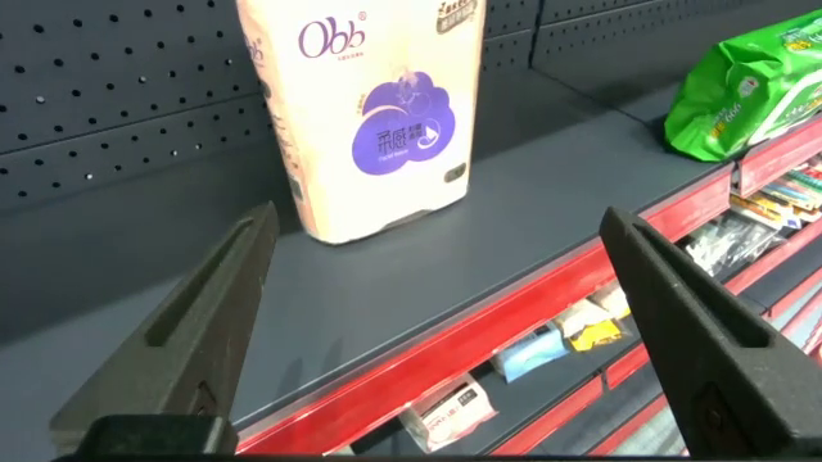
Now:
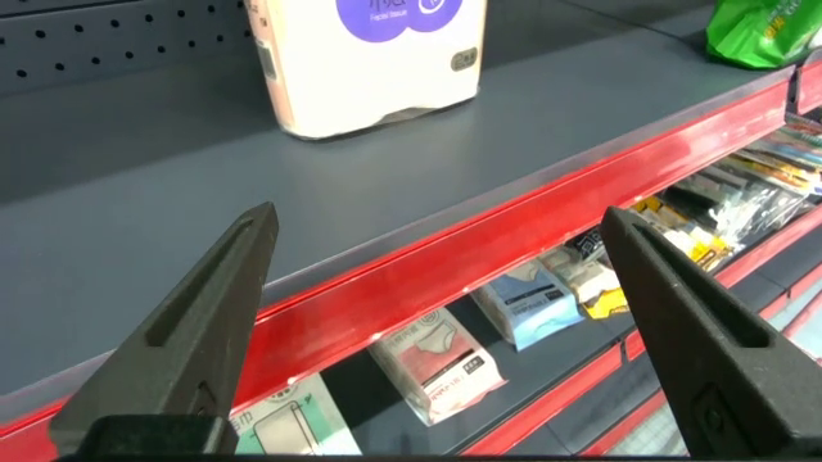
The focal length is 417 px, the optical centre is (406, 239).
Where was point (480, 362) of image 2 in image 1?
[474, 395]
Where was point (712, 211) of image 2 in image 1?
[689, 246]
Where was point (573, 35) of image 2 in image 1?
[552, 119]
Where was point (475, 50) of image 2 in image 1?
[464, 164]
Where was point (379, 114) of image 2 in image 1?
[385, 223]
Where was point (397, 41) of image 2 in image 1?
[400, 171]
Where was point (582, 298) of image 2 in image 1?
[567, 333]
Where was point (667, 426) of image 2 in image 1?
[654, 439]
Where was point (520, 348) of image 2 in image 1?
[510, 379]
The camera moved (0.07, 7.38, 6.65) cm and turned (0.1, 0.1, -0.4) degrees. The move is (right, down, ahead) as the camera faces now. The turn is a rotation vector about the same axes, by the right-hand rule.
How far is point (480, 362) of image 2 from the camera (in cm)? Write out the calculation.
In image 1: (474, 395)
Lens distortion: small
With the camera's turn undone = (474, 395) rotated by (-0.1, -0.1, 0.4) degrees = (472, 396)
Parallax in y = 396 - 362 = 34 px
Pixels from centre = 396 - 239 = 157 px
Depth = (focal length × move down - pixels from centre × move ahead) / parallax = (417 × 7.38 - 157 × 6.65) / 34 = (3077.46 - 1044.05) / 34 = 2033.41 / 34 = 59.8 cm
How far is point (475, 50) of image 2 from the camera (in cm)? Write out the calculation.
In image 1: (464, 164)
Lens distortion: small
With the camera's turn undone = (464, 164) rotated by (-0.1, -0.1, 0.4) degrees = (464, 165)
Parallax in y = 165 - 50 = 115 px
Pixels from centre = 165 - 239 = -74 px
Depth = (focal length × move down - pixels from centre × move ahead) / parallax = (417 × 7.38 - (-74) × 6.65) / 115 = (3077.46 - (-492.1)) / 115 = 3569.56 / 115 = 31.0 cm
